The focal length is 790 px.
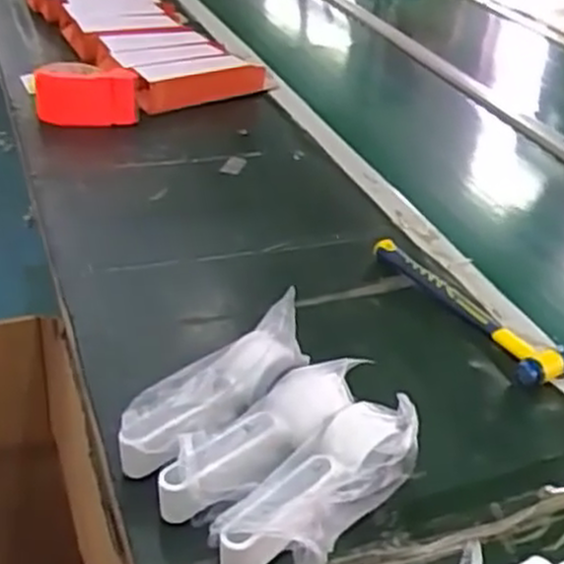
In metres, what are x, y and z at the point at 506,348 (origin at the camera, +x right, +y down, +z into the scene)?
(0.210, 0.062, 0.746)

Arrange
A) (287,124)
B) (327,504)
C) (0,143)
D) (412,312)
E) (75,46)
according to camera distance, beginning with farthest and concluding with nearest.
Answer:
(0,143)
(75,46)
(287,124)
(412,312)
(327,504)

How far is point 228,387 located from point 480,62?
1561 mm

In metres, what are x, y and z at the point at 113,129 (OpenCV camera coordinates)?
(-0.236, -0.214, 1.095)

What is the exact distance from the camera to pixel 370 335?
77.4 cm

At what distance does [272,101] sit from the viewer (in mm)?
1234

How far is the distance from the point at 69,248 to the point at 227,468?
0.386 metres

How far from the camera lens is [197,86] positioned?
1162mm

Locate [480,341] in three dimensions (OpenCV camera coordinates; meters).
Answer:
(0.190, 0.057, 0.760)

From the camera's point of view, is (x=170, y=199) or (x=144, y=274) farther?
(x=170, y=199)

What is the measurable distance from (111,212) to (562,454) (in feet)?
1.823

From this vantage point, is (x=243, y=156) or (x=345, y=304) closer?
(x=345, y=304)

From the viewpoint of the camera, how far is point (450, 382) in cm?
71.3

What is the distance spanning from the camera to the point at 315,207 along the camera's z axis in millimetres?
983

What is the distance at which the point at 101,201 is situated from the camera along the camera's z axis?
940 mm

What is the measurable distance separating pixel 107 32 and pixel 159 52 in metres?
0.113

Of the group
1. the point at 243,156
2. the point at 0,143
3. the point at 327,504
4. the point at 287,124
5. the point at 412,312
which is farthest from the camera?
the point at 0,143

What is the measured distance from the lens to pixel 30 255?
225.1 centimetres

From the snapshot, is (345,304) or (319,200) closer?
(345,304)

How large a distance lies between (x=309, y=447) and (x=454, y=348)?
22.6 cm

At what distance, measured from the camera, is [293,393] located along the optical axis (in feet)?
1.999

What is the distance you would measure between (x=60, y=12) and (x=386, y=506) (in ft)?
3.871

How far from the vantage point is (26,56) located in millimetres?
1293
